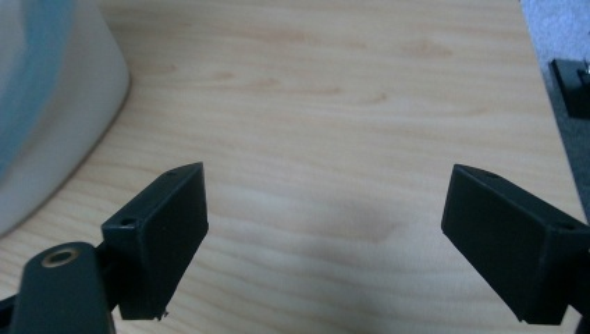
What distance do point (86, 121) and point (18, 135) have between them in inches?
1.80

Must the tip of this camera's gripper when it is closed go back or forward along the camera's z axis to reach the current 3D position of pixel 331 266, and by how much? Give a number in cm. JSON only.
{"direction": "forward", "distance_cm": 3.5}

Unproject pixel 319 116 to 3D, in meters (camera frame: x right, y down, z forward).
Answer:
(0.017, -0.034, 0.206)

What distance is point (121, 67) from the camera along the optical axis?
0.216 metres

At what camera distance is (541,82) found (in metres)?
0.213

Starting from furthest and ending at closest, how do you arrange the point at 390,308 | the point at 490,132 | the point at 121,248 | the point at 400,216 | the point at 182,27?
the point at 182,27 → the point at 490,132 → the point at 400,216 → the point at 390,308 → the point at 121,248

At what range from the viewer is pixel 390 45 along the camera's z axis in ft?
0.816

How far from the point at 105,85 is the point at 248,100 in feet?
0.305

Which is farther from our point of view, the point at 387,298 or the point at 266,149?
the point at 266,149

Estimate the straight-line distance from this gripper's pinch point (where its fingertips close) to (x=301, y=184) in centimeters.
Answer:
6.3

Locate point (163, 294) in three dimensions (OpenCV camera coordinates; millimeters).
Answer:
(-30, 29, 68)

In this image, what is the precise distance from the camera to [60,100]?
0.528 feet

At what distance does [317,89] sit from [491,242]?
0.552ft

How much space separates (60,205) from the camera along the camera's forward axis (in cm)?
17.5

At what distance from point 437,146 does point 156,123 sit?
186 millimetres

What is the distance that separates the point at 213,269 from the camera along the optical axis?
150 mm

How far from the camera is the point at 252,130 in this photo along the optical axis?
0.201 meters

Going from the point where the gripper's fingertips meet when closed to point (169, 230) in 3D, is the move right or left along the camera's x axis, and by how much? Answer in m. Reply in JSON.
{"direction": "left", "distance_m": 0.038}

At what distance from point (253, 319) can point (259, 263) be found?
0.025 meters

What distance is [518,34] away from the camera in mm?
249

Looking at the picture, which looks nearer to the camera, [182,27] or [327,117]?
[327,117]

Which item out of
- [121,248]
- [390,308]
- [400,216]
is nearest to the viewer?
[121,248]

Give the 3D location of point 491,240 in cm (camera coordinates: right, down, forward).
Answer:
(4.8, 1.8, 7.3)

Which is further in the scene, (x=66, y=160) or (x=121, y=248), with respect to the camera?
(x=66, y=160)

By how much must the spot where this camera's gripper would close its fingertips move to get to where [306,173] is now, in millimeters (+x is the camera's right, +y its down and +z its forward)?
(-2, -3, 67)

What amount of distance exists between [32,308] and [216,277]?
0.106 m

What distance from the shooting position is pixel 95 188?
0.181 meters
